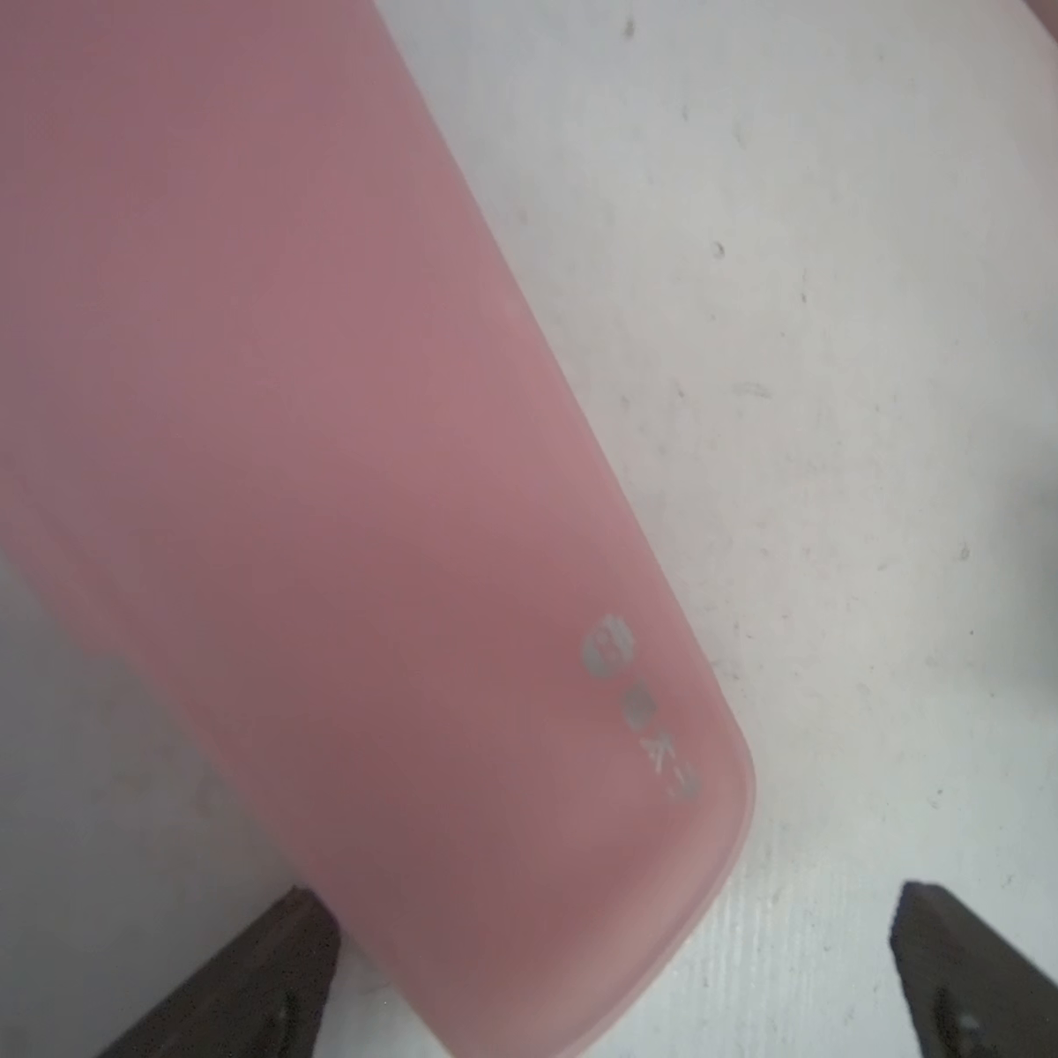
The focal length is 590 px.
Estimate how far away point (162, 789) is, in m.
0.085
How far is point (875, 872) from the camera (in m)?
0.167
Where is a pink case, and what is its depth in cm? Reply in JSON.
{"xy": [137, 218], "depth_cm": 8.7}
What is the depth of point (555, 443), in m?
0.120
